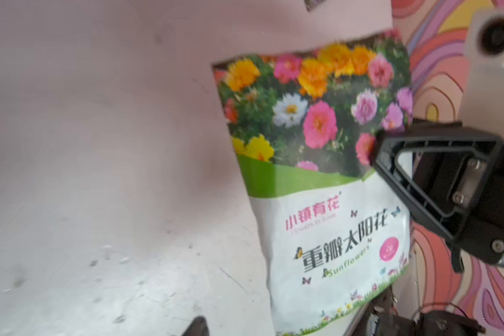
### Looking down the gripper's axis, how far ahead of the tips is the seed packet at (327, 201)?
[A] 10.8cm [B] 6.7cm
[B]

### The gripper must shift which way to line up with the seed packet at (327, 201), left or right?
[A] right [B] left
[A]

